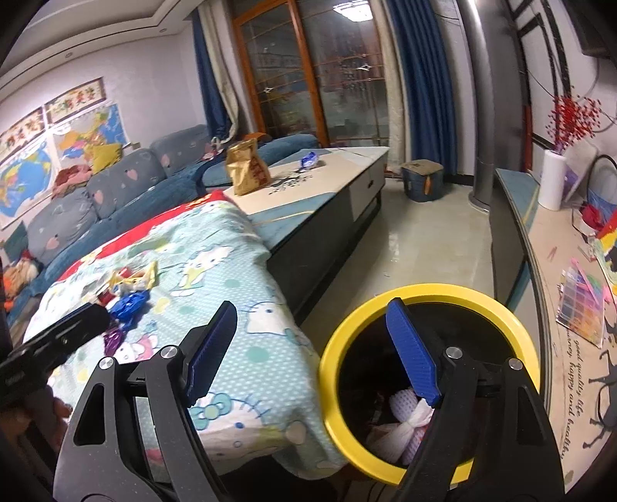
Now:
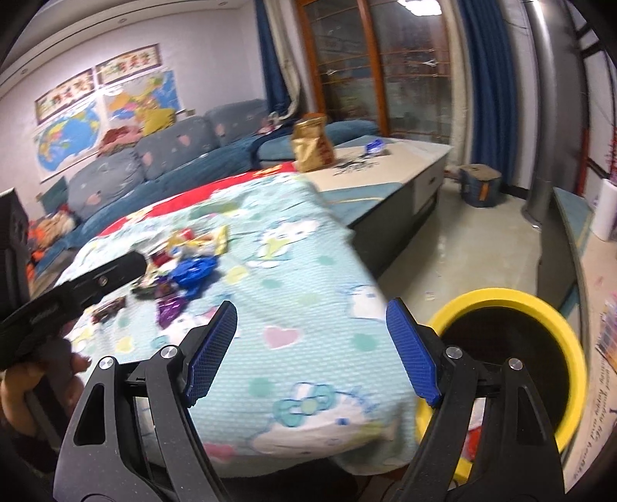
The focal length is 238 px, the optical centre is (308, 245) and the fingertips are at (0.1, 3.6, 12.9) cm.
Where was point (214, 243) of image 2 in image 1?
[145, 278]
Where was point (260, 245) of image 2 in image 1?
[181, 275]
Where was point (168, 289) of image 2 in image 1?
[113, 324]
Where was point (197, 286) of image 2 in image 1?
[131, 318]
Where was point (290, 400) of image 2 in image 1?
[198, 407]
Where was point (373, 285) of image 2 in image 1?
[273, 301]
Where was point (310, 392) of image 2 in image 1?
[211, 400]
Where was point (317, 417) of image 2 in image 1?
[218, 421]
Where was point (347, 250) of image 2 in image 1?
[253, 271]
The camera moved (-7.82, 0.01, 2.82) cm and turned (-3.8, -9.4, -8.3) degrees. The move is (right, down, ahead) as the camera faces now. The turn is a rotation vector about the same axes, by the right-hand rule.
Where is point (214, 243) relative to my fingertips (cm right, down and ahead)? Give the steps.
Match in image 1: (145, 278)
Lens distortion: too large to triangulate
Depth by eye ≈ 35.1 cm
Right of the camera ≈ -14.6 cm
Down from the camera ≈ -0.4 cm
From the fingertips = (right, down, depth) - fingertips = (-14.6, -0.4, 35.1) - (0.1, 3.6, 12.9) = (-14.7, -4.0, 22.2) cm
Would the fingertips close on that exact spot? no
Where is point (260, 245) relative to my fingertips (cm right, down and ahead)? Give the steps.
Match in image 1: (181, 275)
Lens distortion: too large to triangulate
Depth by eye ≈ 35.3 cm
Right of the camera = (x - centre x) * depth / focal length = (260 - 308) * 35.3 / 238 = -7.1 cm
Down from the camera = (y - centre y) * depth / focal length = (245 - 245) * 35.3 / 238 = 0.0 cm
From the fingertips = (right, down, depth) - fingertips = (-7.1, 0.0, 35.3) - (0.1, 3.6, 12.9) = (-7.2, -3.6, 22.4) cm
Would the fingertips close on that exact spot? no
